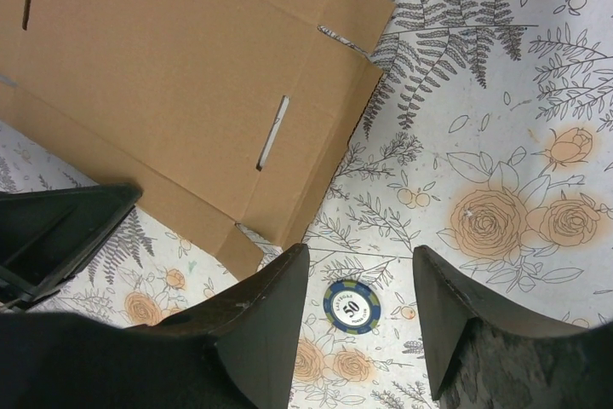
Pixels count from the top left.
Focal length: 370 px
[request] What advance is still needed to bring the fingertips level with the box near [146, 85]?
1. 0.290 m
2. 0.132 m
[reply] 2. 0.132 m
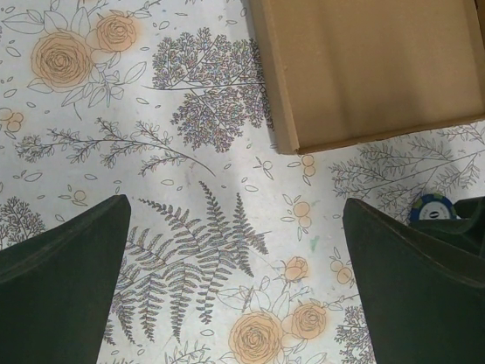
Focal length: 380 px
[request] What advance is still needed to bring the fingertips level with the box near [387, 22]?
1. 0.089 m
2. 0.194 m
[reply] 2. 0.194 m
